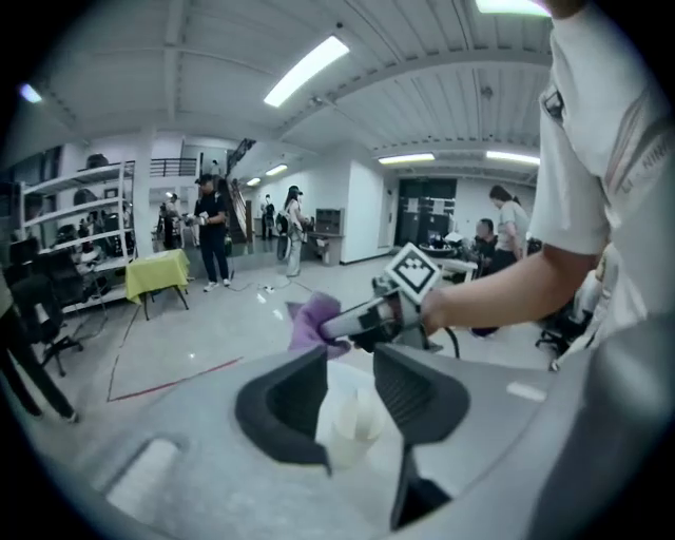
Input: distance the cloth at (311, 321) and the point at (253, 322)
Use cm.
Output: 166.5
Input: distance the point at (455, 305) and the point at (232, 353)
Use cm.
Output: 155.0
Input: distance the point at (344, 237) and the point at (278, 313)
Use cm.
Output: 227.3
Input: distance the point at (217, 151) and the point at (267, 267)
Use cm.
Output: 625.9
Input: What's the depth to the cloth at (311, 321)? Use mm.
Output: 215
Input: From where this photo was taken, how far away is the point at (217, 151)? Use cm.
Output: 467.3
